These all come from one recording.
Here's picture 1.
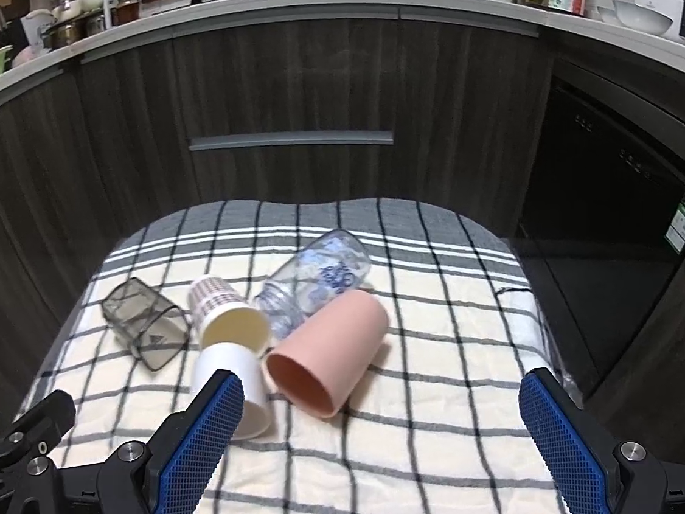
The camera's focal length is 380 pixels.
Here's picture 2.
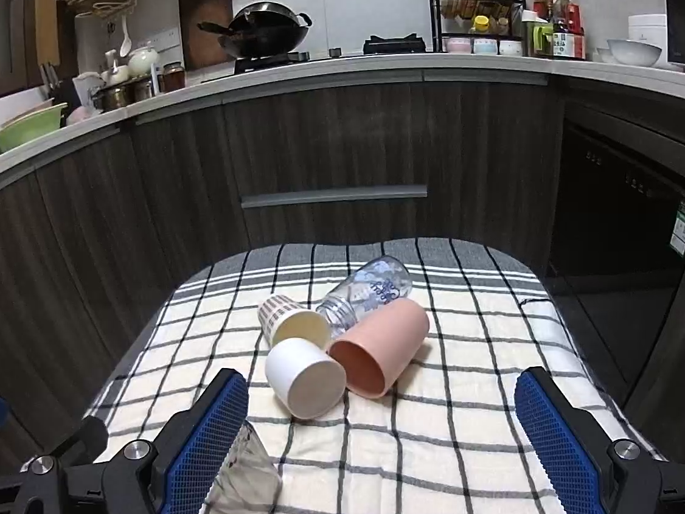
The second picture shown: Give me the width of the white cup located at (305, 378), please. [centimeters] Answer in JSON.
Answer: {"result_cm": 8.6}
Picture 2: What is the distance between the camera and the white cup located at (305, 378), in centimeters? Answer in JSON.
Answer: {"result_cm": 32.9}
